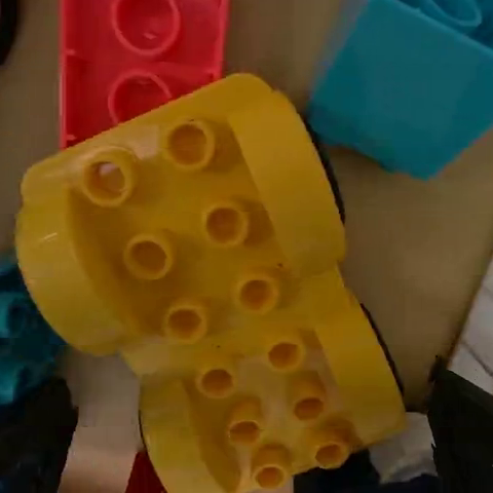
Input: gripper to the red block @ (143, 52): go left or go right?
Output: left
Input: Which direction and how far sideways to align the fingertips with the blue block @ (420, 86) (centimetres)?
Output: right: 3.3
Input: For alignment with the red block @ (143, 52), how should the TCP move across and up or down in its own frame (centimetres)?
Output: left: 2.2 / up: 7.3
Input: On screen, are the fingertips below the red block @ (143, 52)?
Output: yes
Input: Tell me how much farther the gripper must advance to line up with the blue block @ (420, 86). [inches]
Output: 0.5
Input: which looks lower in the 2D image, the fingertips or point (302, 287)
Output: the fingertips
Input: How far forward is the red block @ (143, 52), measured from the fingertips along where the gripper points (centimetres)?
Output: 1.9
